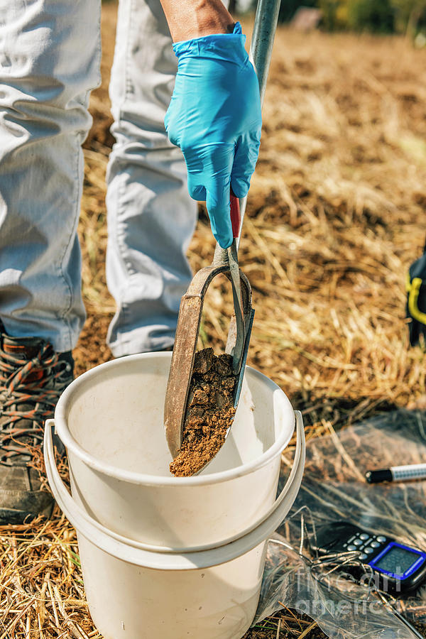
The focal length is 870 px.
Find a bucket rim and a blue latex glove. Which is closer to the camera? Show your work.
Bucket rim: at (159, 478), depth ≈ 78.9 cm
Blue latex glove: at (217, 122), depth ≈ 88.1 cm
Depths: 78.9 < 88.1
Closer to the camera: bucket rim
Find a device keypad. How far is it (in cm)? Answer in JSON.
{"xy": [364, 544], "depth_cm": 104.7}
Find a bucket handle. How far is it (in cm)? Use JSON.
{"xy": [172, 557], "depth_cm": 83.0}
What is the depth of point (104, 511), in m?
0.849
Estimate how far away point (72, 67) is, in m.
1.009
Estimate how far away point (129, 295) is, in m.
1.234
